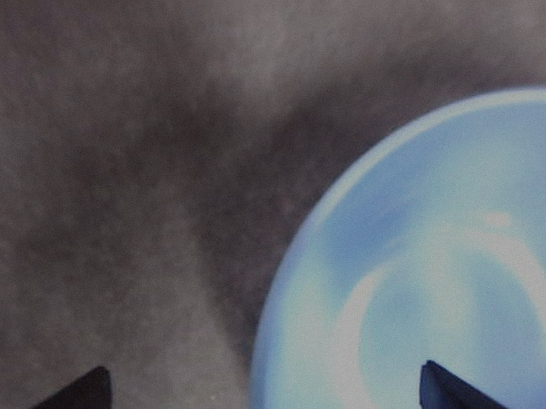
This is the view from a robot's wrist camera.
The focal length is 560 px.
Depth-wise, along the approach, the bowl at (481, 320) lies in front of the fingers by 0.046 m.
